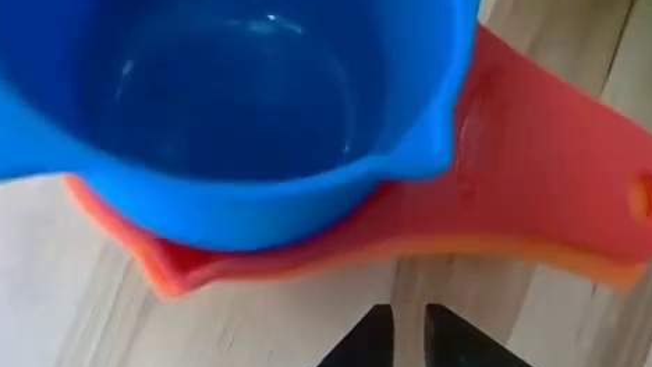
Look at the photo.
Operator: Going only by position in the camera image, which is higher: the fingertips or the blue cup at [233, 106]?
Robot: The blue cup at [233, 106].
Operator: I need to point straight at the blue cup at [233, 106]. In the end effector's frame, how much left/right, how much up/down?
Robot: 4.4 centimetres left and 5.0 centimetres up.
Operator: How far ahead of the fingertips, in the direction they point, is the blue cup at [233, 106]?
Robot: 2.0 centimetres.
